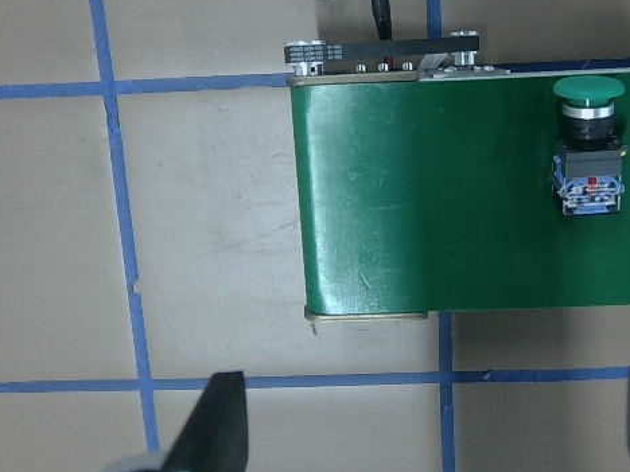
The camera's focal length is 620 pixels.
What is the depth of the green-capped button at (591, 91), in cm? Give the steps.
Physical size: about 3.9 cm
Opposite edges: (553, 91), (623, 91)
Size in the image = 623 - 553 = 70 px
Distance = focal length * physical size / size in the image = 620 * 3.9 / 70 = 34.5 cm
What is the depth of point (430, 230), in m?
0.40
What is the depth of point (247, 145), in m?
0.46
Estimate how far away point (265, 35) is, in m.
0.45
